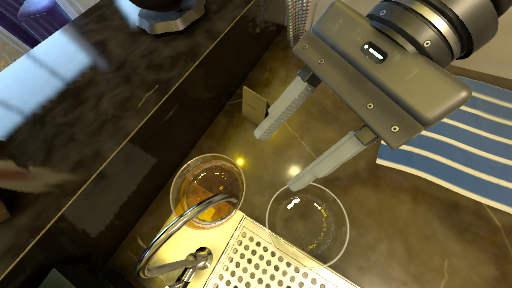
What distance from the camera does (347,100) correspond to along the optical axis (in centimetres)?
13.5

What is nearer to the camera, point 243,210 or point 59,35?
point 243,210

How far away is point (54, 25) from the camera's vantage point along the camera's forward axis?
1.961 meters

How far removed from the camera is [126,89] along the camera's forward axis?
0.349 m

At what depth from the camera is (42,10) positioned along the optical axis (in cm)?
183.9

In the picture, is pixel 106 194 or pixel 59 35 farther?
pixel 59 35

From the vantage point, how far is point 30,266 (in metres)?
0.254

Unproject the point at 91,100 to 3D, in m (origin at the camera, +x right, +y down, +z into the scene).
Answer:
(-0.300, -0.079, 0.347)

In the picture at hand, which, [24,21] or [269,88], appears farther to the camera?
[24,21]

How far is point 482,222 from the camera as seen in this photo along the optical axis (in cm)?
33.3

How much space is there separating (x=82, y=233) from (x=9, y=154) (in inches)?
7.08

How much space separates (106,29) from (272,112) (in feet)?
1.654

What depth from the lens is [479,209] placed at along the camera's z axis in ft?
1.123

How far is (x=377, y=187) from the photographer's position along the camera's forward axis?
0.378m

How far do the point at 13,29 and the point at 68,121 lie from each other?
10.553 ft

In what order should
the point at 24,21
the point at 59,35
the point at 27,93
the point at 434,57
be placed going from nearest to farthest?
the point at 434,57, the point at 27,93, the point at 59,35, the point at 24,21

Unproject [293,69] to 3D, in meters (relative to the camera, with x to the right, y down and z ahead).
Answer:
(0.106, -0.211, 0.540)

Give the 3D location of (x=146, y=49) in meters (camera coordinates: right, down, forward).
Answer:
(-0.227, -0.196, 0.394)

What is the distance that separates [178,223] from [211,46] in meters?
0.333

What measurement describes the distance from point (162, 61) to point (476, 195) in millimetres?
644

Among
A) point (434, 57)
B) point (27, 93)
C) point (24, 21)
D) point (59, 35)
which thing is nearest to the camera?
point (434, 57)

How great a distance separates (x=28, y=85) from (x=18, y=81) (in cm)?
3.5

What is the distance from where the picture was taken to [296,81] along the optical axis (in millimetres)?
174
